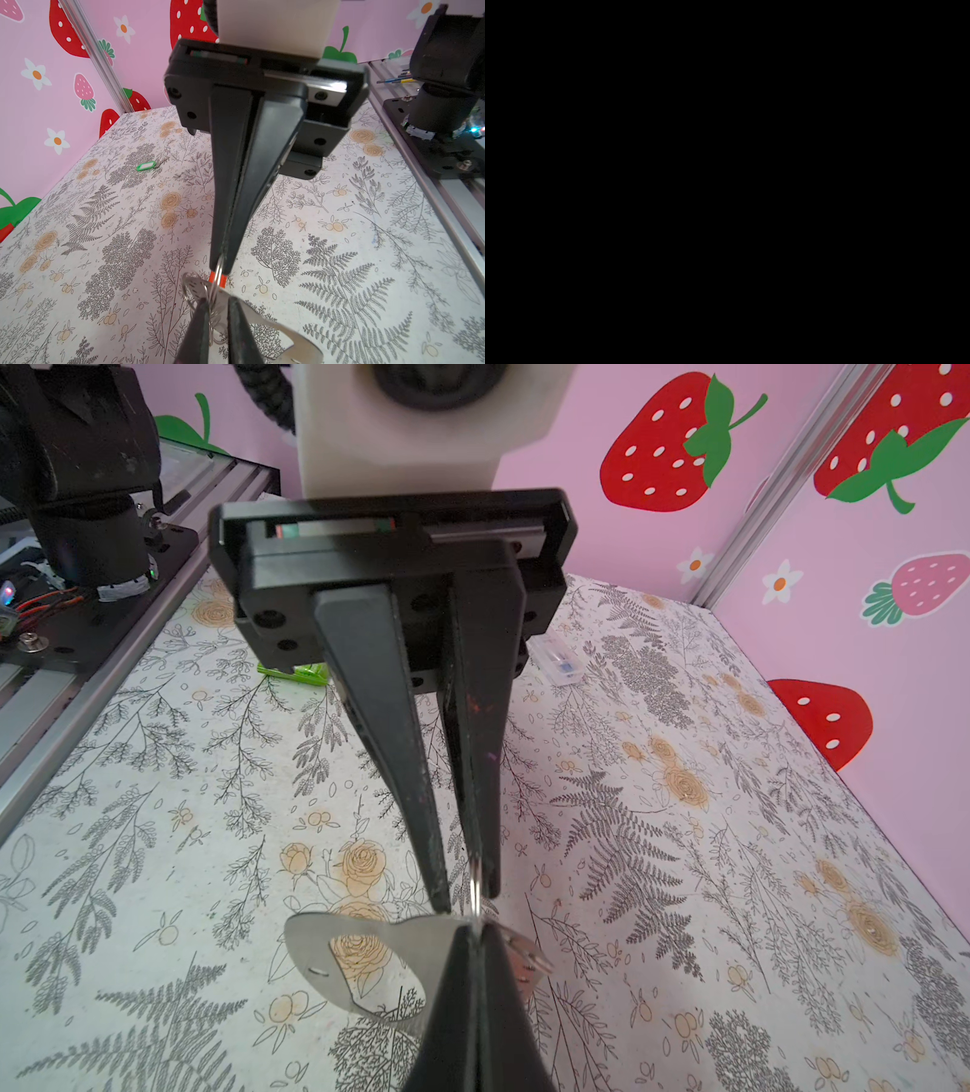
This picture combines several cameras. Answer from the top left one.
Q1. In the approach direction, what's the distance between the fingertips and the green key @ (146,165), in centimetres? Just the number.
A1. 37.2

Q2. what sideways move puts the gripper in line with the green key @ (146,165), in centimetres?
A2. left by 16.0

